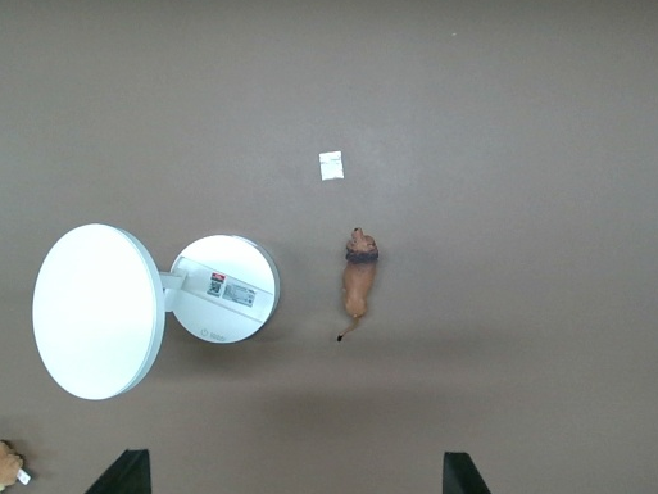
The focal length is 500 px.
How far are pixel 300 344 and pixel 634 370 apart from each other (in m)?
0.377

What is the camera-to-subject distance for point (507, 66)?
546 mm

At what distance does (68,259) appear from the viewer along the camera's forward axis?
13.12 inches

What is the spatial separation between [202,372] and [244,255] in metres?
0.152

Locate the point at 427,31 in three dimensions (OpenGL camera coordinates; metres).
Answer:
(0.107, 0.232, -0.548)

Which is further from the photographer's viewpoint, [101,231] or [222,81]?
[222,81]

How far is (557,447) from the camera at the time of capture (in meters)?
0.553

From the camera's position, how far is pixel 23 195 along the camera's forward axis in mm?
569

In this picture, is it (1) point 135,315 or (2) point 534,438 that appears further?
(2) point 534,438

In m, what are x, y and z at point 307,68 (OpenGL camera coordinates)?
(-0.024, 0.194, -0.554)

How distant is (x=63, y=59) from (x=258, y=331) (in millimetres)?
374

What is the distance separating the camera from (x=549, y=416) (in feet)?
1.813

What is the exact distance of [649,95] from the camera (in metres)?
0.541

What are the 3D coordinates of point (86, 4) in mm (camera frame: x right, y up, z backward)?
(-268, 267, -561)

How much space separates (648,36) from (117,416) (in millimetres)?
727

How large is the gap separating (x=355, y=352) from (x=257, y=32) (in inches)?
14.56

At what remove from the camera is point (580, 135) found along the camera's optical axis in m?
0.545

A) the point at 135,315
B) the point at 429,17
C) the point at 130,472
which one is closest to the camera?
the point at 130,472

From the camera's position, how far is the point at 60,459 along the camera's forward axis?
575 mm

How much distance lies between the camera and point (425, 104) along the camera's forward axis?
550mm

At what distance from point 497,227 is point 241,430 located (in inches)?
14.61

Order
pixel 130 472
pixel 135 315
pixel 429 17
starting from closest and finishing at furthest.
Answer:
1. pixel 130 472
2. pixel 135 315
3. pixel 429 17
